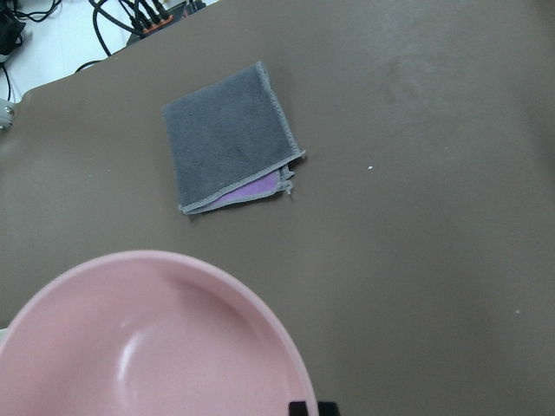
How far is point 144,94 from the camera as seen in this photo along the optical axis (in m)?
0.445

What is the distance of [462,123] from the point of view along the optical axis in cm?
32.0

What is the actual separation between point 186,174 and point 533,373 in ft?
1.100

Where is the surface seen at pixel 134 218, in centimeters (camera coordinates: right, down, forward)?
(-15.4, 1.3, 43.1)

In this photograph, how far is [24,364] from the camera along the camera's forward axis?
171 mm

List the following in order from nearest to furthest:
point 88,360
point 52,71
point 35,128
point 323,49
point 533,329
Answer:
point 88,360 → point 533,329 → point 323,49 → point 35,128 → point 52,71

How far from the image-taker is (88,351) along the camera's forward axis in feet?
0.609

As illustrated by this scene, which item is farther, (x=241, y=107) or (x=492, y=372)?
(x=241, y=107)

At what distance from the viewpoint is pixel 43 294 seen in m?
0.171

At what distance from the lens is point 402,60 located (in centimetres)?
34.4

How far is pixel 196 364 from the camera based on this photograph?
187 mm

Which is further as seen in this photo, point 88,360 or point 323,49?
point 323,49

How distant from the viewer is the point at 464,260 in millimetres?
309

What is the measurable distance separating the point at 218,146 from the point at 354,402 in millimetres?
260

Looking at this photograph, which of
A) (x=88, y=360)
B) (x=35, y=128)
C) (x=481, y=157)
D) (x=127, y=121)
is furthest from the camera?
(x=35, y=128)

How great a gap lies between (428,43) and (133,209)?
329 millimetres

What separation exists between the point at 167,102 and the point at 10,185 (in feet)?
0.816

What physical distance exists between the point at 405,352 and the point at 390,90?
217 mm

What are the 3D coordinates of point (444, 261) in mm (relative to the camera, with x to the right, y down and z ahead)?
(130, 43, 314)

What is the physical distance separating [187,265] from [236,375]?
0.183 feet

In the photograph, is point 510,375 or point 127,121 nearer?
point 510,375

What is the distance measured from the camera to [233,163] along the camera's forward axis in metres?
0.387

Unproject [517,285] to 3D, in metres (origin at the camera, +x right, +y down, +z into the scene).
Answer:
(0.175, 0.058, 0.294)
